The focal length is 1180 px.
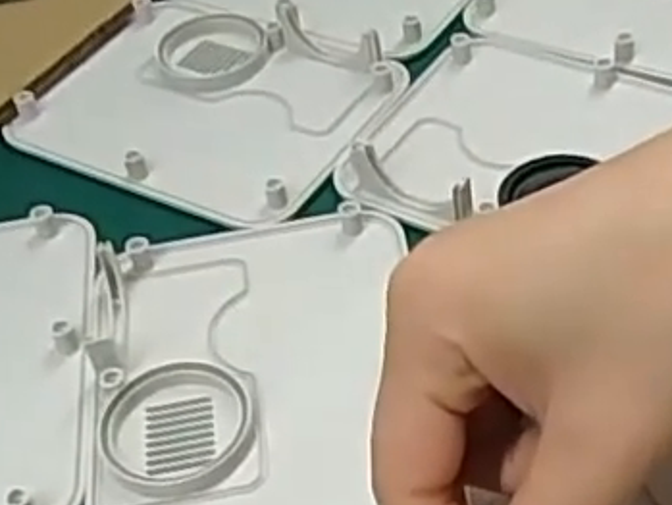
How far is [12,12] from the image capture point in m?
0.494

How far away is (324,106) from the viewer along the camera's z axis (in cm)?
42.0

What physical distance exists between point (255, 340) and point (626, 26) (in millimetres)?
195

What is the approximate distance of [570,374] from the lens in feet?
0.748

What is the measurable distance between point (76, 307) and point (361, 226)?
3.58 inches

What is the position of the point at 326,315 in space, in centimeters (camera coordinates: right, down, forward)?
(-0.3, 1.9, 35.0)

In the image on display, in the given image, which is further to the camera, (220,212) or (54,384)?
(220,212)

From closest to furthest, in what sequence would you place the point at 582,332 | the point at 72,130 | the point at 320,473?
the point at 582,332 → the point at 320,473 → the point at 72,130

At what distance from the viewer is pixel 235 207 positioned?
0.389m

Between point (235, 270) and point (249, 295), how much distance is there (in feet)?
0.039

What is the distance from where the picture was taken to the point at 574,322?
0.226 m

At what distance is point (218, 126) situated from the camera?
0.422 m

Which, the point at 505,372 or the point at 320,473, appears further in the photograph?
the point at 320,473

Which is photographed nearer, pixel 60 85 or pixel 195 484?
pixel 195 484

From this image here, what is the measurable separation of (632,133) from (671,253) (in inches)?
6.98

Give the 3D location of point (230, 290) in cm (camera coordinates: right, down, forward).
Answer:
(-3.2, 1.2, 36.3)

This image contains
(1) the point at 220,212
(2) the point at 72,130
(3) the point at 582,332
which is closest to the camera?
(3) the point at 582,332

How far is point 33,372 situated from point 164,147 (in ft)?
0.333

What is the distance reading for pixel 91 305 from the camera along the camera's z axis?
365mm

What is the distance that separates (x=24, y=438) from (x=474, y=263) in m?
0.159

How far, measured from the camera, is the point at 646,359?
22.4 centimetres

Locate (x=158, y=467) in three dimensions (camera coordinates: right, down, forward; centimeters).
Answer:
(-4.7, 5.8, 31.8)

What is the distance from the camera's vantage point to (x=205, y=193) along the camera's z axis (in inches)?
15.56
